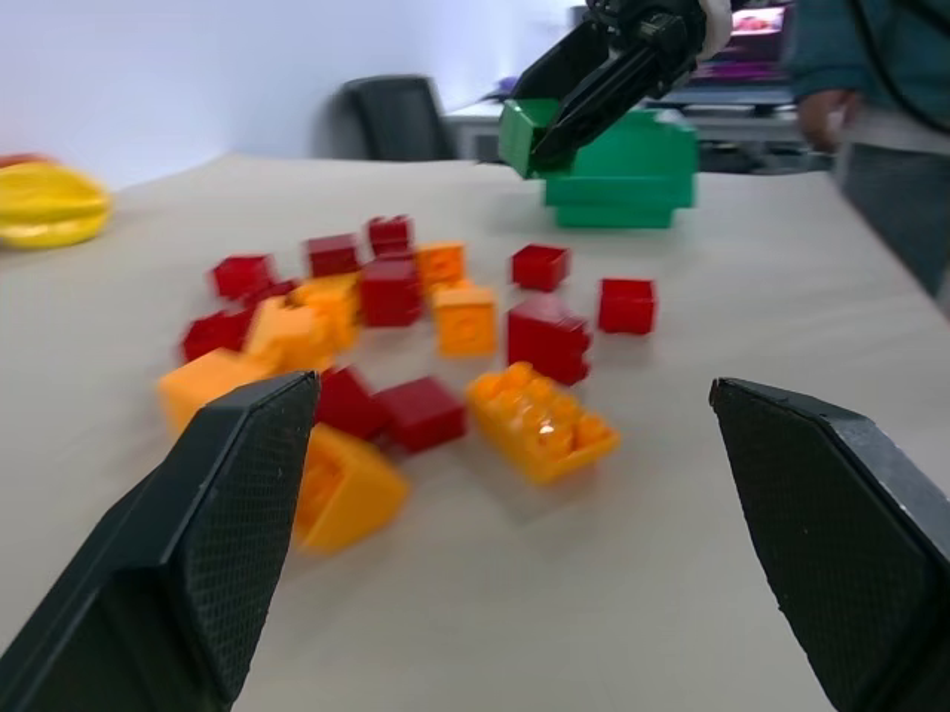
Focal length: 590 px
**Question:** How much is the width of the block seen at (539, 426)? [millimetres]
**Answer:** I'd put it at 35 millimetres.

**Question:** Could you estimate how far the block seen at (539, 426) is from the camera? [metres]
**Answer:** Approximately 0.225 metres.

